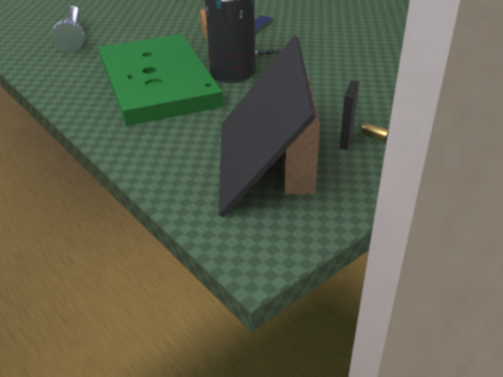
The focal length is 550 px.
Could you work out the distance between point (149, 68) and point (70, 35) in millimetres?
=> 169
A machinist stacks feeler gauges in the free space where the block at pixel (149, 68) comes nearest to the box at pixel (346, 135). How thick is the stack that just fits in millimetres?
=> 165
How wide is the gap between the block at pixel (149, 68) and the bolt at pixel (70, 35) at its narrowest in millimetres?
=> 47
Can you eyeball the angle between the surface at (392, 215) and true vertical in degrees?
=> 0
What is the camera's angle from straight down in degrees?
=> 52
